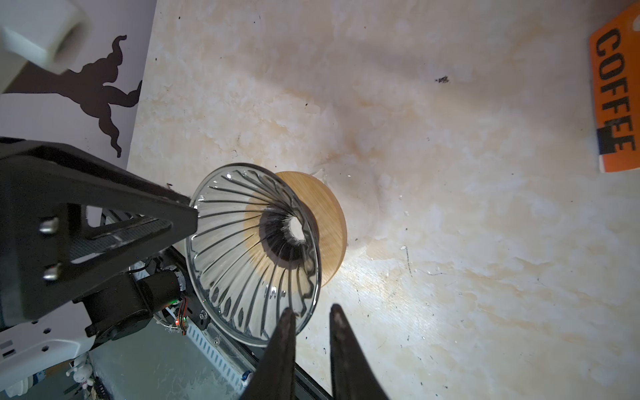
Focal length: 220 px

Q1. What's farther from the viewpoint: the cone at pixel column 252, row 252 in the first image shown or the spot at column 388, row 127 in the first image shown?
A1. the spot at column 388, row 127 in the first image shown

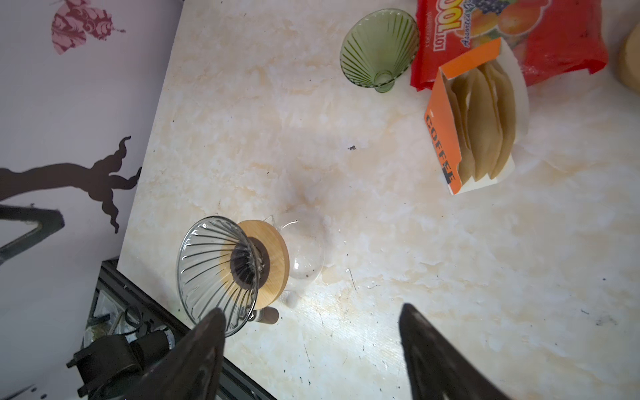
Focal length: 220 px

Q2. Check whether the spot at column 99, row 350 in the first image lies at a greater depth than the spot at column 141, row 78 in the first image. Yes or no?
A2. yes

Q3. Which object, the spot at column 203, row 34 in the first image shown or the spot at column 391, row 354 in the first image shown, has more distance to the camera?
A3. the spot at column 203, row 34 in the first image shown

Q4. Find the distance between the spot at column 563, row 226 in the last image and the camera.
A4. 254 mm

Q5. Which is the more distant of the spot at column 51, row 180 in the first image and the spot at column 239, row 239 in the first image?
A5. the spot at column 239, row 239 in the first image

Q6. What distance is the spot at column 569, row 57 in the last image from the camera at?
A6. 230 mm

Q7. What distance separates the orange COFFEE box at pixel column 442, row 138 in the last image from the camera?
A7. 270 mm

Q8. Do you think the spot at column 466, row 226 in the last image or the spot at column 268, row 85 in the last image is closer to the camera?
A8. the spot at column 466, row 226 in the last image

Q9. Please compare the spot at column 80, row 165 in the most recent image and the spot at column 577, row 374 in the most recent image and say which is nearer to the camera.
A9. the spot at column 577, row 374 in the most recent image

